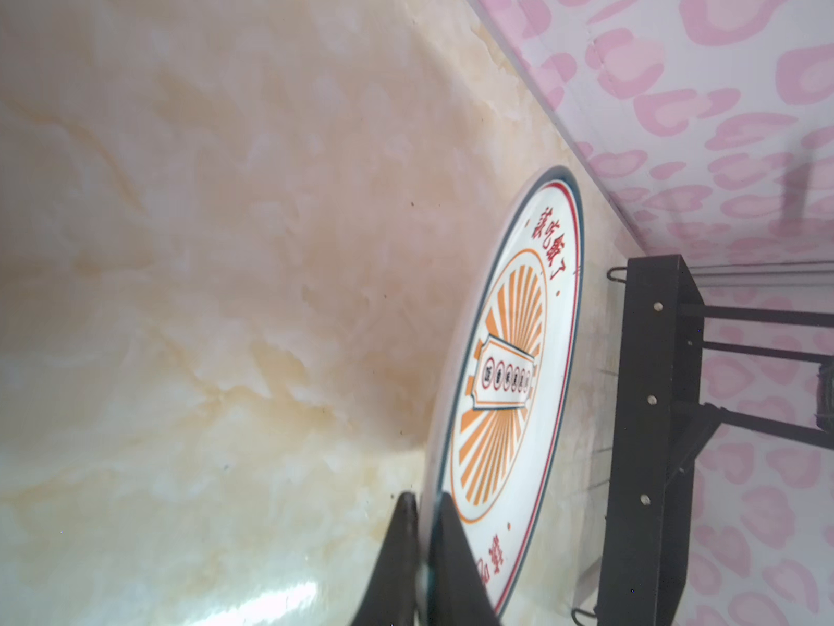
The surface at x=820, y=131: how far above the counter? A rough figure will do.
0.17 metres

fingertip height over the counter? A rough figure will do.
0.08 metres

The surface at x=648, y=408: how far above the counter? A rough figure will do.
0.06 metres

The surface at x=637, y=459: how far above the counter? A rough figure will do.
0.05 metres

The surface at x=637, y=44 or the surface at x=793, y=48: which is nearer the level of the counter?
the surface at x=637, y=44

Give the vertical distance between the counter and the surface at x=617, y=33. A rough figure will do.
0.05 metres

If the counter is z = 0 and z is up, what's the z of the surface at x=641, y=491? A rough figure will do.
0.06 metres

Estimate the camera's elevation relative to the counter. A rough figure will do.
0.14 metres

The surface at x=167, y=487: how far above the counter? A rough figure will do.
0.00 metres

